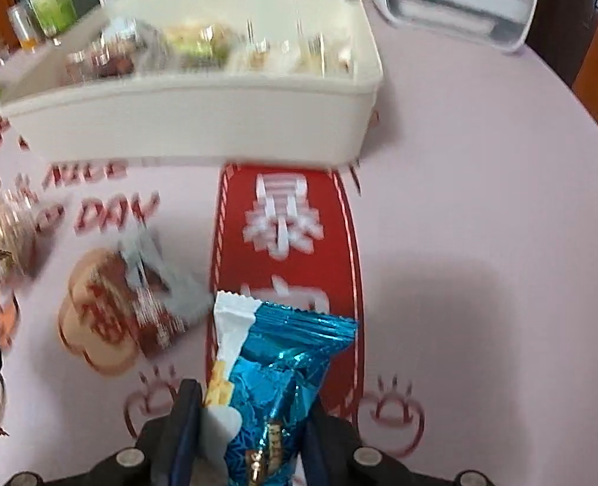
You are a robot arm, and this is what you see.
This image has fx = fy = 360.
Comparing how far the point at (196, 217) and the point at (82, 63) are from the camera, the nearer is the point at (196, 217).
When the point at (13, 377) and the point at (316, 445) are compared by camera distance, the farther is the point at (13, 377).
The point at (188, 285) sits 21 cm from the camera.
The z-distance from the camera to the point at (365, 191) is 27 cm.
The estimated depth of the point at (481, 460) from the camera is 17 cm.
